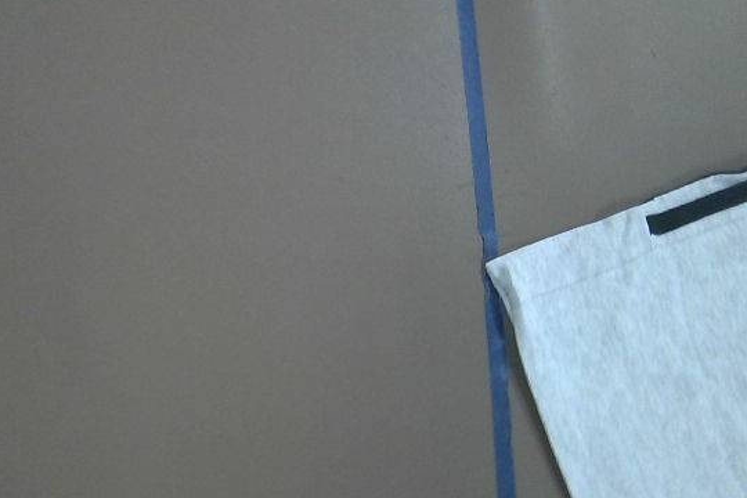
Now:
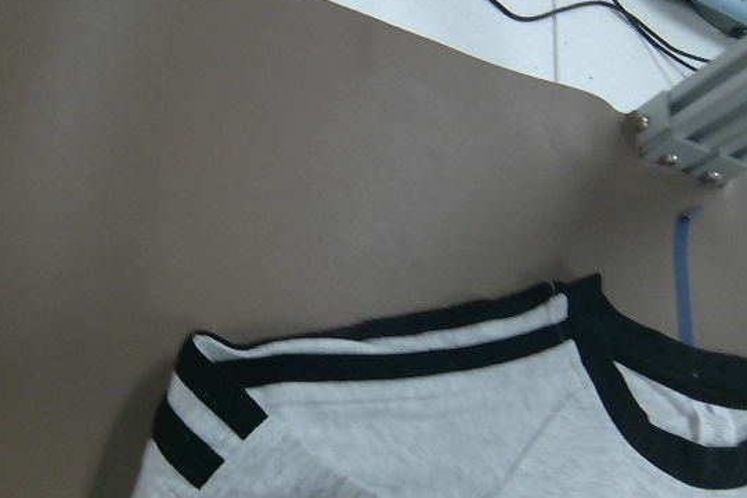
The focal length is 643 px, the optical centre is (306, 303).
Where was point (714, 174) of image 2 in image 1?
out of view
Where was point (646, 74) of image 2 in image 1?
out of view
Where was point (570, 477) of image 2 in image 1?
out of view
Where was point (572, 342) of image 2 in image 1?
out of view
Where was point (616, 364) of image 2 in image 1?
out of view
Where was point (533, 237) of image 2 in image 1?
out of view
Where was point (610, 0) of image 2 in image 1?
out of view
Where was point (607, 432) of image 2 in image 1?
out of view
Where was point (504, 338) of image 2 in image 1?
out of view
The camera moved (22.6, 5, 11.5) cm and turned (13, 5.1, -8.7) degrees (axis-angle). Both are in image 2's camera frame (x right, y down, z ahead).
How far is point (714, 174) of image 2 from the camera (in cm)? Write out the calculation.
Match in image 1: out of view, so can't triangulate
Depth ≈ 37.3 cm
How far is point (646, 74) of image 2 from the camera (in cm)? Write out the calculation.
Match in image 1: out of view, so can't triangulate
Depth ≈ 58.1 cm
